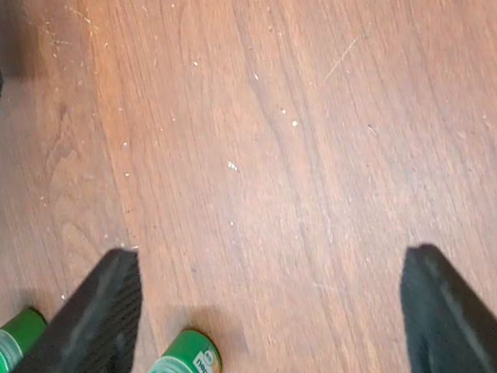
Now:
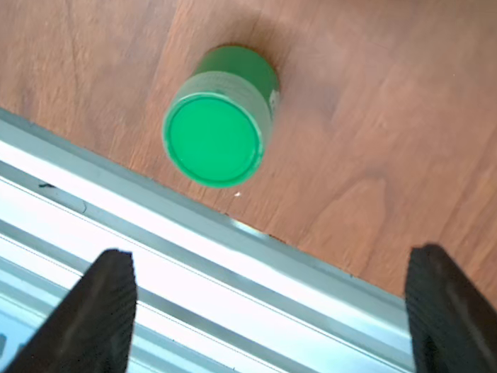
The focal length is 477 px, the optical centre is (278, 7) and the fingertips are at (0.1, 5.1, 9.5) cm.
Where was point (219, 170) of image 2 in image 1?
out of view
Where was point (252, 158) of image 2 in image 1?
out of view
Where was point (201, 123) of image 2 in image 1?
out of view
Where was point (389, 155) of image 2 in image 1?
[289, 360]
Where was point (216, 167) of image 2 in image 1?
out of view
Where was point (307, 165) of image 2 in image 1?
out of view
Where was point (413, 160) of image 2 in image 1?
[302, 357]
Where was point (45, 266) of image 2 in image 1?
out of view
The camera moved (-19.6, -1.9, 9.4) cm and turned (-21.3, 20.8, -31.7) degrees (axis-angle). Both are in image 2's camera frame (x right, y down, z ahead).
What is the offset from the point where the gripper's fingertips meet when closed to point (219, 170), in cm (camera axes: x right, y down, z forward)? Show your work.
Same point in image 1: out of view, so can't triangulate
Depth by eye ~ 14.8 cm
Right of the camera ~ -1.8 cm
Down from the camera ~ 4.7 cm
From the fingertips = (right, down, depth) - fingertips = (-1.8, 4.7, 14.8) - (0.1, 5.1, 9.5) = (-1.9, -0.4, 5.3) cm
Is that point where the fingertips would close? no
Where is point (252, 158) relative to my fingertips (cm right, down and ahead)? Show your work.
Same point in image 1: out of view, so can't triangulate
Depth by eye ~ 14.6 cm
Right of the camera ~ -0.8 cm
Down from the camera ~ 4.3 cm
From the fingertips = (right, down, depth) - fingertips = (-0.8, 4.3, 14.6) - (0.1, 5.1, 9.5) = (-0.9, -0.8, 5.1) cm
Is that point where the fingertips would close? no
